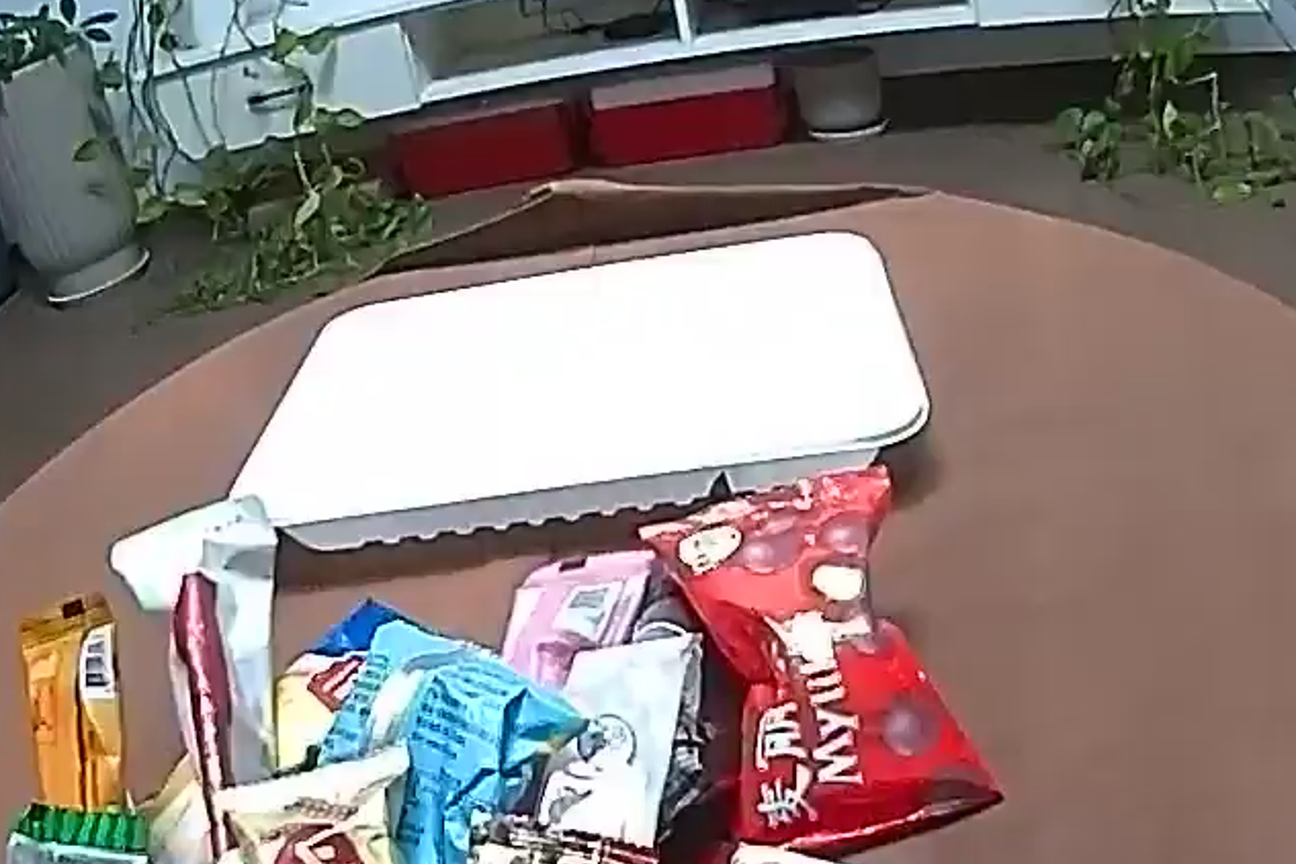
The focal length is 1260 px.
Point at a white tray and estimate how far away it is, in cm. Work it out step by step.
Location: (666, 379)
Edge pixels: (254, 449), (907, 343)
Size in the image = sqrt((907 - 254)**2 + (449 - 343)**2) = 662 px
True size ~ 27.1 cm
Depth = focal length * true size / size in the image = 1260 * 27.1 / 662 = 51.6 cm
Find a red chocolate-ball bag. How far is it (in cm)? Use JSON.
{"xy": [858, 748], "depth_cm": 30.9}
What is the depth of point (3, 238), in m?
2.126
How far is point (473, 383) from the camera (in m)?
0.522
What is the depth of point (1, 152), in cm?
192.9
